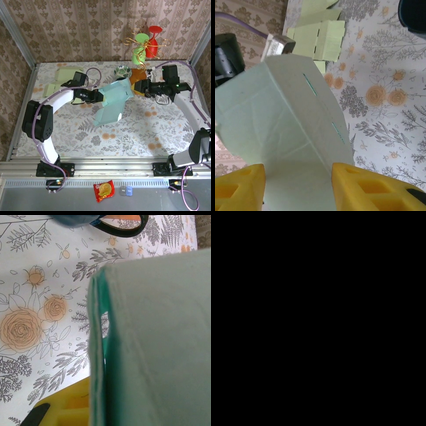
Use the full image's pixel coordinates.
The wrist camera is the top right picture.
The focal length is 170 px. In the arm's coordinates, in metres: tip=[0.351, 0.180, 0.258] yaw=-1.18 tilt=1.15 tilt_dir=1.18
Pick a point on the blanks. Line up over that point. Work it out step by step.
Blanks: pixel (321, 33)
Going straight down, the gripper lands at: (307, 170)
Gap right in the picture ≈ -0.207 m, after correcting for the viewing angle (in raw pixels, the point is right of the landing spot)
Gap up in the picture ≈ 0.309 m
Picture right, in the arm's axes = (cos(yaw), sin(yaw)) = (cos(-1.18), sin(-1.18)) = (0.381, -0.925)
Picture up, in the arm's axes = (-sin(yaw), cos(yaw)) = (0.925, 0.381)
Move = gap right * picture right + gap up * picture up = -0.207 * (0.381, -0.925) + 0.309 * (0.925, 0.381) = (0.207, 0.309) m
Goal = tip + move = (0.351, 0.180) + (0.207, 0.309) = (0.558, 0.489) m
Length of the move = sqrt(0.207^2 + 0.309^2) = 0.372 m
Lined up before moving (within 0.02 m)? 0.372 >= 0.02, so no
